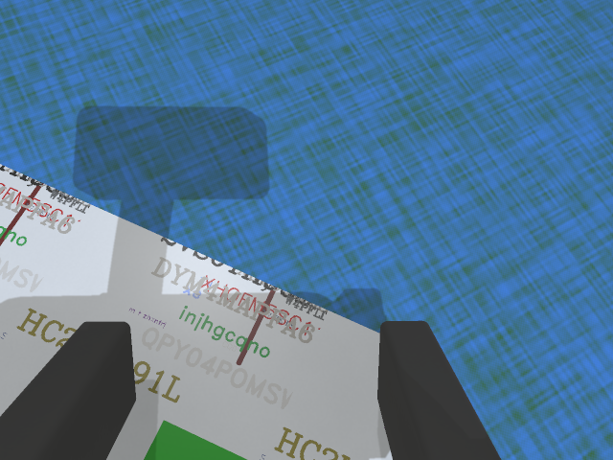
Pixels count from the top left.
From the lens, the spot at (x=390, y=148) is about 19.4 centimeters away.
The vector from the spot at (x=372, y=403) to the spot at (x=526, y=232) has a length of 7.7 centimeters.
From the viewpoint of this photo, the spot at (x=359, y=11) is 21.5 centimeters away.
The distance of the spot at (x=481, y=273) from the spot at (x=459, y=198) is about 2.6 centimeters.
